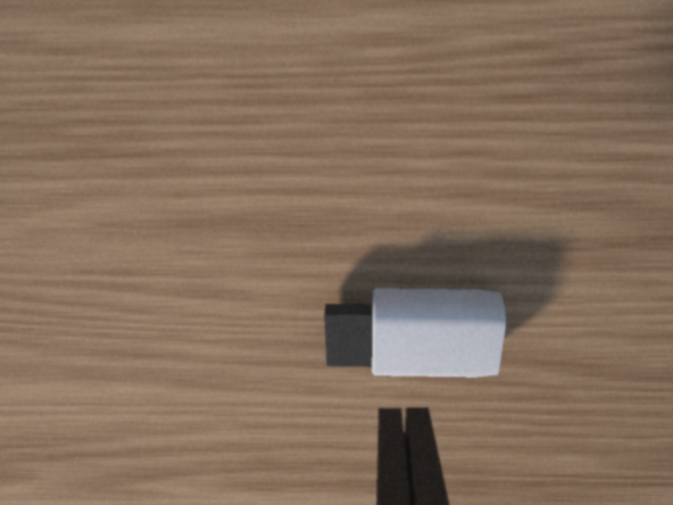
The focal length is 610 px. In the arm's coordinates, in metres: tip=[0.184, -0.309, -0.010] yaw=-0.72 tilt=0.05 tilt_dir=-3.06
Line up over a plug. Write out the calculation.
Plug: at (418, 332)
Where the gripper would land: (398, 334)
Gap right in the image ≈ 0.006 m
Gap up in the image ≈ 0.001 m
Image right, in the arm's axes = (cos(yaw), sin(yaw)) = (cos(-0.72), sin(-0.72)) = (0.752, -0.659)
Image up, in the arm's axes = (-sin(yaw), cos(yaw)) = (0.659, 0.752)
Move = gap right × image right + gap up × image up = 0.006 × (0.752, -0.659) + 0.001 × (0.659, 0.752) = (0.005, -0.003) m
Goal = tip + move = (0.184, -0.309) + (0.005, -0.003) = (0.189, -0.312) m
Length of the move = √(0.005² + (-0.003)²) = 0.006 m
Lined up before moving (within 0.02 m)? 0.006 < 0.02, so yes
